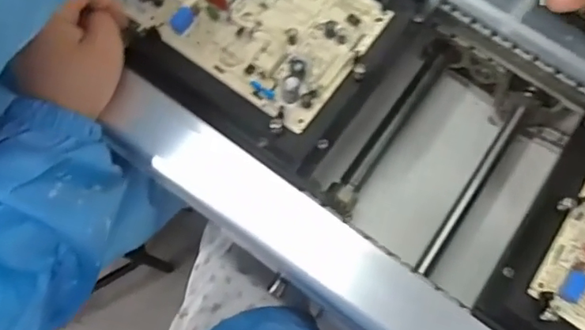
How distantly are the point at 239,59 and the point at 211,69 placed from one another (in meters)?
0.02

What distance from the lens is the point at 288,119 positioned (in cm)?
39.1

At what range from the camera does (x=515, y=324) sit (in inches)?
13.66

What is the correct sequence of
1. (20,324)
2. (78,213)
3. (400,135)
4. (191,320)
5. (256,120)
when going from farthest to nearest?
(191,320), (400,135), (256,120), (78,213), (20,324)

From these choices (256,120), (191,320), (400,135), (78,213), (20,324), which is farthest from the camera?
(191,320)

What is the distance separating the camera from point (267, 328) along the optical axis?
555 millimetres

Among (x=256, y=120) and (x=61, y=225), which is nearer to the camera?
(x=61, y=225)

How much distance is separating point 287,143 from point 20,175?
172mm

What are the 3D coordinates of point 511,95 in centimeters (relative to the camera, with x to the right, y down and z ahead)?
(19.9, -6.3, 47.8)

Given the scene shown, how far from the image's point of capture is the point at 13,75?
12.71 inches

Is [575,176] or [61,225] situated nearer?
[61,225]

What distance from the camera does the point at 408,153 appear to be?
0.51 metres

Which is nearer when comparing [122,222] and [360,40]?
[360,40]

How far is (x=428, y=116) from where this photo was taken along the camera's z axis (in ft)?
1.68

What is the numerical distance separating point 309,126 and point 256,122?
3.9 centimetres

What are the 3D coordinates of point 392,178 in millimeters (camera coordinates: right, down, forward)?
(95, 12, 505)

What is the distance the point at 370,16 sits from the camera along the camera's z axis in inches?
16.44

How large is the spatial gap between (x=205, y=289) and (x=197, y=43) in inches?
11.59

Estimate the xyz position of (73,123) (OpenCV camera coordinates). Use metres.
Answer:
(-0.143, -0.028, 0.345)

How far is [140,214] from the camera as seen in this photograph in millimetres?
639

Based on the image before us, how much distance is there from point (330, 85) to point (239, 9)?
9.6cm

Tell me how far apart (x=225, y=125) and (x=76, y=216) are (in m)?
0.12

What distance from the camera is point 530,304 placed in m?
0.36
